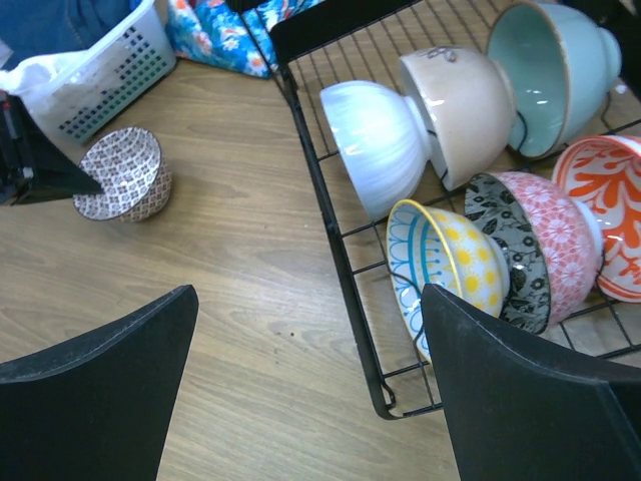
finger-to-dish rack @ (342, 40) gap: 42 centimetres.
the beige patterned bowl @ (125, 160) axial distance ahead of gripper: 30 centimetres.
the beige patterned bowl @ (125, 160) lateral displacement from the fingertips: 23 centimetres left.
